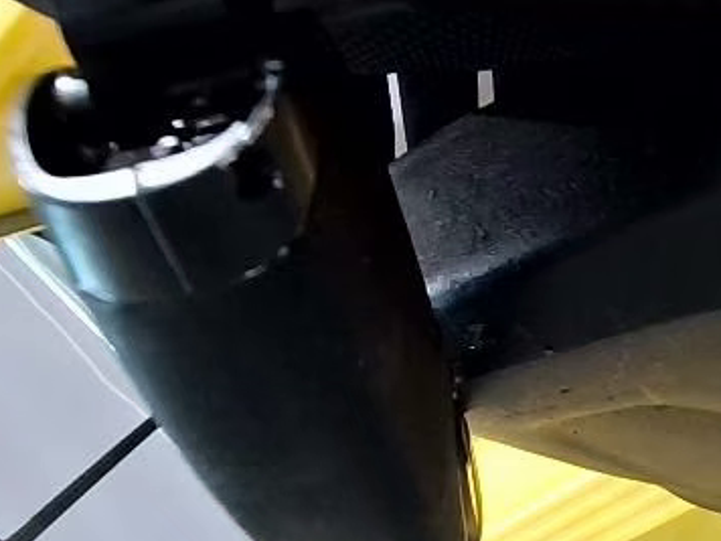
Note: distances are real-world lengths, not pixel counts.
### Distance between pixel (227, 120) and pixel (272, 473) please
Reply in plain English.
The 3D distance between pixel (227, 120) and pixel (272, 473) comes to 3.8 centimeters.

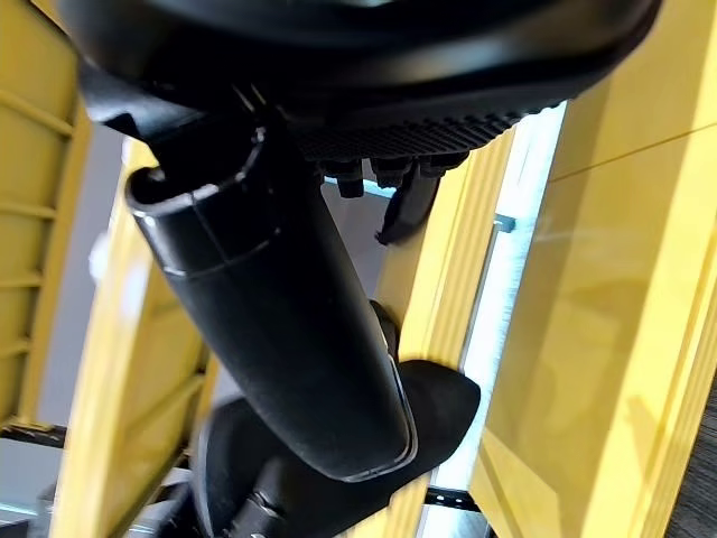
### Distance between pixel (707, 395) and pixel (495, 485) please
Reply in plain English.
The 3D distance between pixel (707, 395) and pixel (495, 485) comes to 55.6 centimeters.

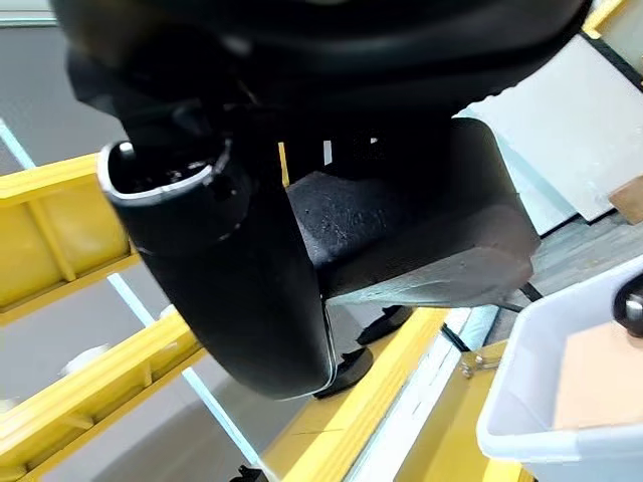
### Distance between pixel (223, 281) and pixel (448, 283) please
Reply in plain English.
The 3D distance between pixel (223, 281) and pixel (448, 283) comes to 6.1 centimeters.

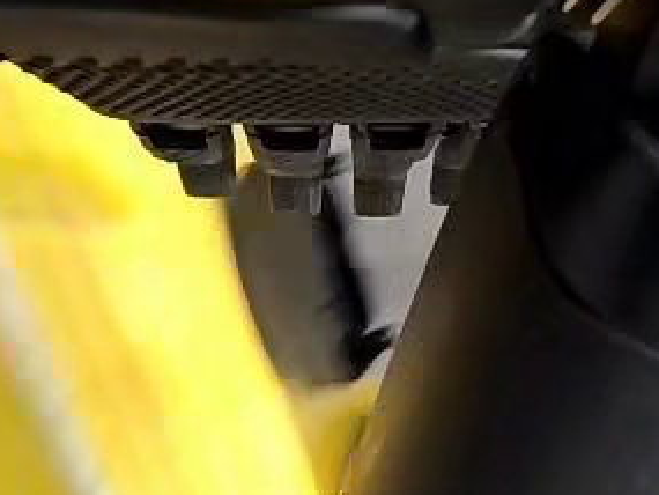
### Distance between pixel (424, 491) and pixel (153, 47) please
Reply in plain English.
The 3D distance between pixel (424, 491) and pixel (153, 47) comes to 5.7 centimeters.

